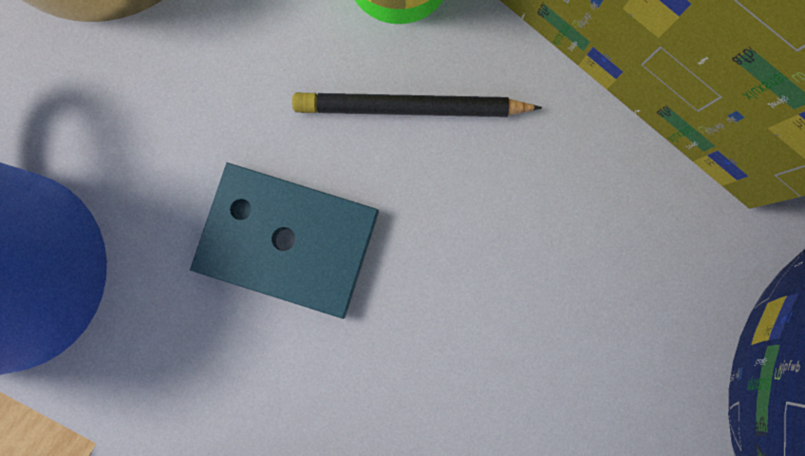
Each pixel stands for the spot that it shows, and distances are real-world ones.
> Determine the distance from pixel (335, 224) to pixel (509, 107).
About 8.2 cm
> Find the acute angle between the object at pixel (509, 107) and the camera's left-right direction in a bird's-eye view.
About 1°
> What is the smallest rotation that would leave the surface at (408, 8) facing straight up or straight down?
About 89°
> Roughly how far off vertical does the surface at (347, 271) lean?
About 90°
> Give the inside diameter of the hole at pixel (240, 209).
About 0.8 cm
